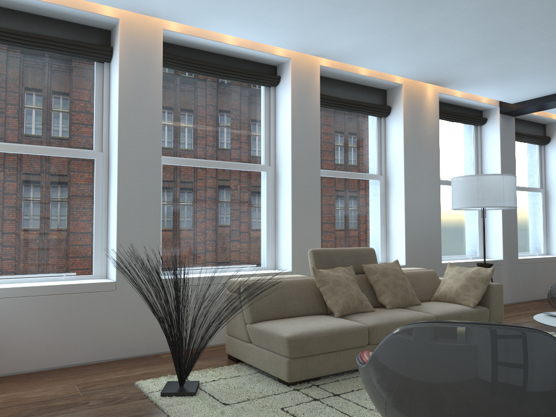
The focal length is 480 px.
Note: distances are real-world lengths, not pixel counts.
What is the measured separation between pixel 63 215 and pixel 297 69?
2.85 metres

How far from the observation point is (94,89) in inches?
177

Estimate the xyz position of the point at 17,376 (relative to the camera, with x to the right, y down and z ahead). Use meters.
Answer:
(-2.00, 1.29, 3.69)

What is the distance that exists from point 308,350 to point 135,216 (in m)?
1.96

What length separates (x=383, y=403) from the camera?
5.42ft

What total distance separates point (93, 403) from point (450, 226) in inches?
220

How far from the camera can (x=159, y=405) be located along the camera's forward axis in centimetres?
304

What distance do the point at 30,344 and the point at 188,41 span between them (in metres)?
3.10

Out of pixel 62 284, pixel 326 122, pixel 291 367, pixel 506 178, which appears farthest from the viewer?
pixel 326 122

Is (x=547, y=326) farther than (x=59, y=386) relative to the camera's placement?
Yes

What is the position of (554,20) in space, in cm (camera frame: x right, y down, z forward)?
(249, -169, 434)

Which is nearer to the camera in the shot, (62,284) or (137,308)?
(62,284)

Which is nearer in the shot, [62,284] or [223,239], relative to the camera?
[62,284]

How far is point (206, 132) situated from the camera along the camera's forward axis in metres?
5.11

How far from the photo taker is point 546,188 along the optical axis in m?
8.53

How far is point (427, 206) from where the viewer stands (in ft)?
20.9

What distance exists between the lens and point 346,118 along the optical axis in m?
6.16

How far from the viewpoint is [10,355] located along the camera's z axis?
3729 mm

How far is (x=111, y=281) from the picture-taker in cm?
417

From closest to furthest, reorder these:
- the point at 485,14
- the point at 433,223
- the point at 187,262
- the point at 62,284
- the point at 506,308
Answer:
the point at 62,284 → the point at 485,14 → the point at 187,262 → the point at 433,223 → the point at 506,308

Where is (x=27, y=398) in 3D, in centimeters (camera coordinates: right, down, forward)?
(-167, 126, 321)

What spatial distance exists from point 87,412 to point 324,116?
4.24 meters

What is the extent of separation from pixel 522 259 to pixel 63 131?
6706 millimetres
